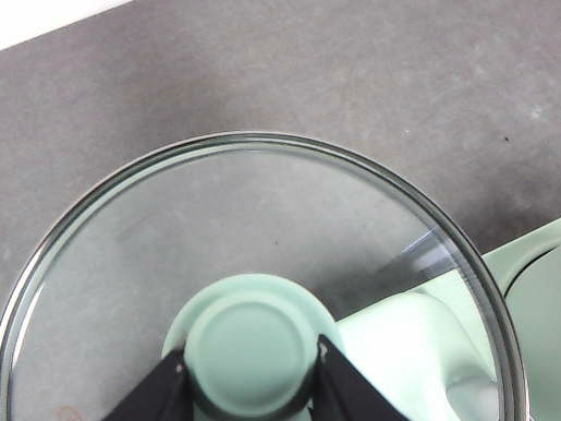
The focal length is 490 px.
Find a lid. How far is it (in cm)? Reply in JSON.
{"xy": [273, 227], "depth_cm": 40.2}
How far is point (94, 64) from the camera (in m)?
0.467
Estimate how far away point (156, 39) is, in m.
0.475
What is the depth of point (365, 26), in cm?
47.5
